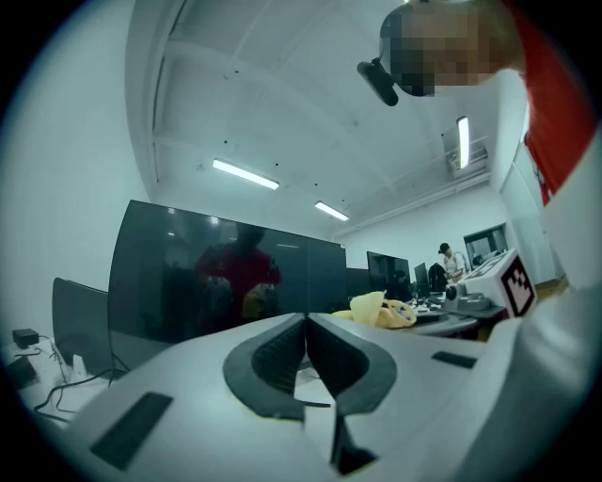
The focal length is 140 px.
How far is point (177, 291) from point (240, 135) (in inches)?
110.31

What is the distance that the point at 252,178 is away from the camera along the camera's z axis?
7.554 ft

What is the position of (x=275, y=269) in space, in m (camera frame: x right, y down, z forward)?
(-0.069, 0.075, 0.361)

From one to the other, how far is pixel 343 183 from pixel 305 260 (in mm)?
3399

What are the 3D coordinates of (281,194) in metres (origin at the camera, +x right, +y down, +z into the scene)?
(-0.520, -1.200, 3.544)

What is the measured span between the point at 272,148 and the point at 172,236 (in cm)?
277.1

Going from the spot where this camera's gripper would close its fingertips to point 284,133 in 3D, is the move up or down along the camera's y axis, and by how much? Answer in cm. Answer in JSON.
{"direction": "up", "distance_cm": 192.1}

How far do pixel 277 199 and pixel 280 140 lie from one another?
1.607 m

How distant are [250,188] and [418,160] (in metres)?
3.996

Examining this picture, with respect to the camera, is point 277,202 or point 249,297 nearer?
point 249,297

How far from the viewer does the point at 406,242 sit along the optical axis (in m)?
3.250

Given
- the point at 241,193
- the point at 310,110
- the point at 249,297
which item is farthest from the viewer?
the point at 241,193

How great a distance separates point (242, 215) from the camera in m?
3.493

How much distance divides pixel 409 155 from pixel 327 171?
6.131 feet

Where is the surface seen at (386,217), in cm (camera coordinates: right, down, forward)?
(245.4, -66.6, 375.5)

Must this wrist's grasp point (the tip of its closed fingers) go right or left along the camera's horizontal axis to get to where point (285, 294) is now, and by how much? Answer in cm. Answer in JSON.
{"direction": "left", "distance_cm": 5.2}

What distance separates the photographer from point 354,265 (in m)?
4.236

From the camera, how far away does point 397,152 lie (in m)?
2.344

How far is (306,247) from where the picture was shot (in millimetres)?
422

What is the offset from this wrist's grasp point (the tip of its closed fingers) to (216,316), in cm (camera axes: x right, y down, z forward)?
(-20.0, 11.8, 16.0)

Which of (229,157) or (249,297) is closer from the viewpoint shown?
(249,297)

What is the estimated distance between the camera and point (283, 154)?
2.525 meters

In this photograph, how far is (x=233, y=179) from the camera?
2.912m

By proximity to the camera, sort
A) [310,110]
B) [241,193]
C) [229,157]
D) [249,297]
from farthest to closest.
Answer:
[241,193] → [229,157] → [310,110] → [249,297]

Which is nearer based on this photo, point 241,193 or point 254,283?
point 254,283

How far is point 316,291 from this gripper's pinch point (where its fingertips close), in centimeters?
32.6

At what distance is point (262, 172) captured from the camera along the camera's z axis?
9.493ft
